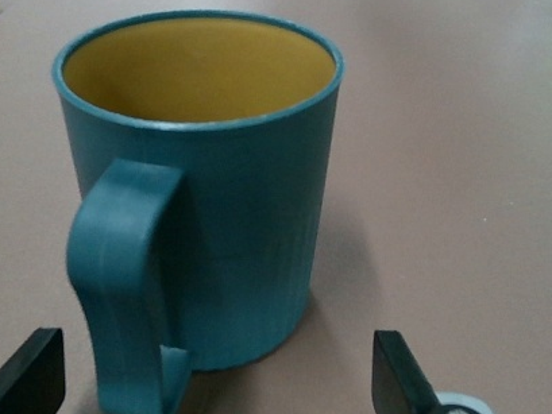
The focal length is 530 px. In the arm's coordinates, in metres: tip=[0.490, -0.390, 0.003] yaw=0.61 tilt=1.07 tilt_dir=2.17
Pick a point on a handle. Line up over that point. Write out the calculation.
Handle: pixel (112, 260)
Spot straight below the gripper: (221, 339)
Gap right in the picture ≈ -0.020 m
Gap up in the picture ≈ -0.026 m, after correcting for the viewing angle (in raw pixels, the point is above the landing spot)
Picture right, in the arm's axes = (cos(yaw), sin(yaw)) = (cos(0.61), sin(0.61)) = (0.820, 0.573)
Picture up, in the arm's axes = (-sin(yaw), cos(yaw)) = (-0.573, 0.820)
Move = gap right × picture right + gap up × picture up = -0.020 × (0.820, 0.573) + (-0.026) × (-0.573, 0.820) = (-0.002, -0.033) m
Target = tip + move = (0.490, -0.390) + (-0.002, -0.033) = (0.488, -0.423) m
Length of the move = √((-0.002)² + (-0.033)²) = 0.033 m
Lined up already (within 0.02 m)? 0.033 ≥ 0.02, so no
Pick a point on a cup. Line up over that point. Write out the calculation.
Cup: pixel (200, 109)
Spot straight below the gripper: (221, 339)
Gap right in the picture ≈ -0.010 m
Gap up in the picture ≈ 0.063 m
Picture right, in the arm's axes = (cos(yaw), sin(yaw)) = (cos(0.61), sin(0.61)) = (0.820, 0.573)
Picture up, in the arm's axes = (-sin(yaw), cos(yaw)) = (-0.573, 0.820)
Move = gap right × picture right + gap up × picture up = -0.010 × (0.820, 0.573) + 0.063 × (-0.573, 0.820) = (-0.044, 0.046) m
Target = tip + move = (0.490, -0.390) + (-0.044, 0.046) = (0.446, -0.344) m
Length of the move = √((-0.044)² + 0.046²) = 0.064 m
Lined up already (within 0.02 m)? 0.064 ≥ 0.02, so no
